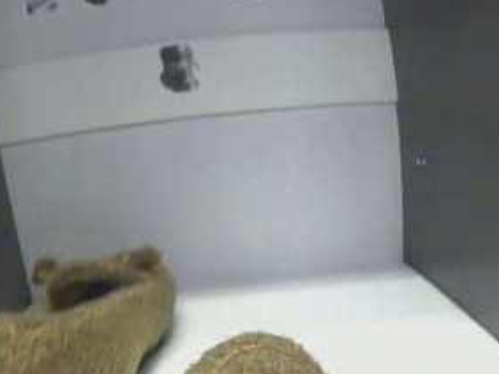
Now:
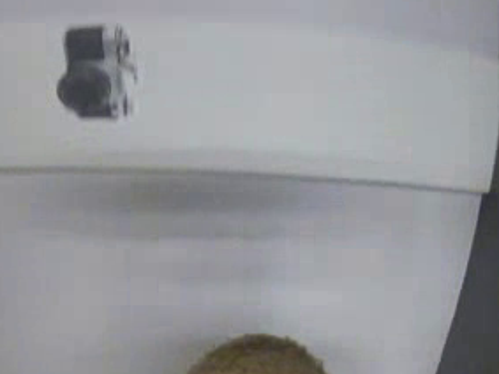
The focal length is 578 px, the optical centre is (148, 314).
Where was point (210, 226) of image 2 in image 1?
[252, 140]
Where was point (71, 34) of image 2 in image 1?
[162, 50]
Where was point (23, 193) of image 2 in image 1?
[150, 134]
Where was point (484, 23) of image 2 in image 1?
[373, 10]
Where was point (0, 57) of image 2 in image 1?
[125, 66]
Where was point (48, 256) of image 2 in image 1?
[168, 167]
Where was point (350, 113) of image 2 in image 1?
[311, 72]
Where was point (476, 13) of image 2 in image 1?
[368, 7]
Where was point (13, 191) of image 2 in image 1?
[144, 134]
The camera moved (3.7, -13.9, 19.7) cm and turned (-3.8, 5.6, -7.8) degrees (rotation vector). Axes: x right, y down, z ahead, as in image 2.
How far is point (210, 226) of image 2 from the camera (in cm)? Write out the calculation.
In image 1: (252, 140)
Lens distortion: too large to triangulate
Depth by eye ≈ 25.1 cm
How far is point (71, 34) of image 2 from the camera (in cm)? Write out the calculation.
In image 1: (162, 50)
Lens distortion: too large to triangulate
Depth by eye ≈ 21.5 cm
